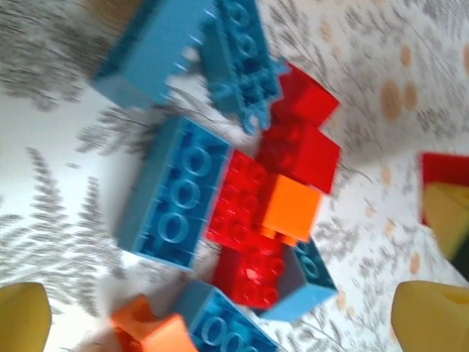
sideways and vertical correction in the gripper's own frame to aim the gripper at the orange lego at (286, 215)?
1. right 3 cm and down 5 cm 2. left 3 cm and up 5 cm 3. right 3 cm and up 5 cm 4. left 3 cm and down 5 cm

1. right 3 cm and down 5 cm

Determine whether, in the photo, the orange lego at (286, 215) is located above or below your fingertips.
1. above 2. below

1. above

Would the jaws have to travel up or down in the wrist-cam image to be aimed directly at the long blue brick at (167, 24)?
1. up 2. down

1. up

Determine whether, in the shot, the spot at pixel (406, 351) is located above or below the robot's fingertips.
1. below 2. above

1. below

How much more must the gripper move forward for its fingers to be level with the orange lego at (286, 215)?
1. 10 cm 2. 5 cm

1. 10 cm

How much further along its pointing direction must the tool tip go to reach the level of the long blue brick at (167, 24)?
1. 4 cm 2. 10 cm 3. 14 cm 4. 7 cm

2. 10 cm

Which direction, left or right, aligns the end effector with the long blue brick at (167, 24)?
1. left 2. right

1. left

